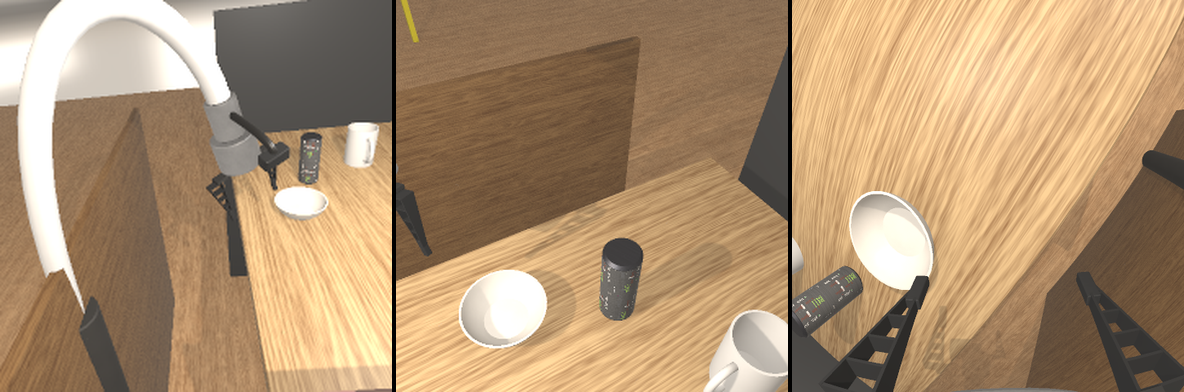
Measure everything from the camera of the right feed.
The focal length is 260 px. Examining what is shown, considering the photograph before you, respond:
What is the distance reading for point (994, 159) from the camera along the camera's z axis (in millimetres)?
255

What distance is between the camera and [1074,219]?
1112 mm

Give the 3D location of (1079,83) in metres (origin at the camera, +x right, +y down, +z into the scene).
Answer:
(0.082, -0.102, 0.212)

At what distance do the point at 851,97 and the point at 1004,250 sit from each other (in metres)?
0.268

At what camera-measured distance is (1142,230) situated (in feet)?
2.234

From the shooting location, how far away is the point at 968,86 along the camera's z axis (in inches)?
9.61

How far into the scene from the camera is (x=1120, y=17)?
182mm

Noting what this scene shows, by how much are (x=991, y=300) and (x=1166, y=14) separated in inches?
14.39

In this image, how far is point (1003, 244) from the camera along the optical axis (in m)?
0.276

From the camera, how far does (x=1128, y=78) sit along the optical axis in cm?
19.6

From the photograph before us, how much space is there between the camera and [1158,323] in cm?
38.3

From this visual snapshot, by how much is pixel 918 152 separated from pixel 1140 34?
25.7 centimetres

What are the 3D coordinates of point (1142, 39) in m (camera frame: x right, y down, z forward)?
(0.139, -0.144, 0.182)

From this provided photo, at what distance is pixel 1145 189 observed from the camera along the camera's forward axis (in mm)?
818

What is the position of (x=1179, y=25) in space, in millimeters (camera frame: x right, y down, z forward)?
(179, -162, 164)
